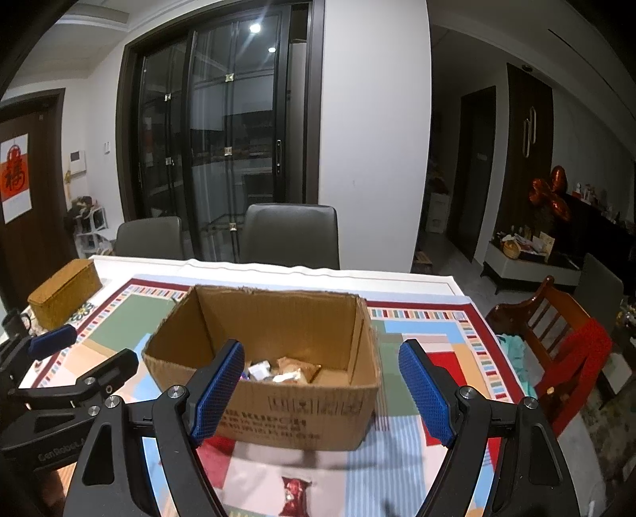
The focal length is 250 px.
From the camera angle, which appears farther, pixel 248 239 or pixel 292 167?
pixel 292 167

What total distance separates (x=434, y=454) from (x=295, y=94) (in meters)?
1.572

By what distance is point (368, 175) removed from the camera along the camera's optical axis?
122.0 cm

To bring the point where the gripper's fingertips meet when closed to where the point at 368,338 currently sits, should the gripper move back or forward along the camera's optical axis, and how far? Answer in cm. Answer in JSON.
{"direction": "forward", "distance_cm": 11.2}

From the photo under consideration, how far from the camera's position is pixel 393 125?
1.072 meters

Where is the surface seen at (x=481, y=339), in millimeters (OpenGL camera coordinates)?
(335, -138, -422)

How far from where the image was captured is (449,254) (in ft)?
8.625

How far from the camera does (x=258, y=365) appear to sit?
35.1cm

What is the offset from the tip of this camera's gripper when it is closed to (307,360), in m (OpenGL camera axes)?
(-0.023, -0.095, -0.227)

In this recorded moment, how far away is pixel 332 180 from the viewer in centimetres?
124.9

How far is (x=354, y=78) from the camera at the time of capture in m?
0.961

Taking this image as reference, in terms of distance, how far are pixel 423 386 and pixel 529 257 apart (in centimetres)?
244.0

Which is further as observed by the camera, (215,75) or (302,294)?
(215,75)

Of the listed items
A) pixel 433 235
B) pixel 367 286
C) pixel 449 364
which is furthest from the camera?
pixel 433 235

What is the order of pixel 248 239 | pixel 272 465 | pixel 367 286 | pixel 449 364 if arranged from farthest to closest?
pixel 248 239
pixel 367 286
pixel 449 364
pixel 272 465

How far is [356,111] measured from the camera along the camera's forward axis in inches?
41.54

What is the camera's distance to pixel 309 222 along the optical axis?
89.8 centimetres

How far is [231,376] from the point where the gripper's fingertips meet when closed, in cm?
5.3

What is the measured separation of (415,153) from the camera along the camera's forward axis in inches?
44.51

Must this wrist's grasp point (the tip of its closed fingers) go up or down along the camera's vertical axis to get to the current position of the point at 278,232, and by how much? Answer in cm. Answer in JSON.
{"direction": "up", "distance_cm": 19.2}

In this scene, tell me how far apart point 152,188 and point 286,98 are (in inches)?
48.26

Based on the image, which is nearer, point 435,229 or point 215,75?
point 215,75

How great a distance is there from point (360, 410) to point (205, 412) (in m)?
0.161

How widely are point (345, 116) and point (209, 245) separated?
126.1 cm

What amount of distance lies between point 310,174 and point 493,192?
1964 mm

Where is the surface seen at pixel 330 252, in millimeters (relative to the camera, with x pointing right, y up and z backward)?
(32, 77, -894)

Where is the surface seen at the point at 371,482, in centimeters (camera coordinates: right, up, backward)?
(5.9, -24.7, -20.8)
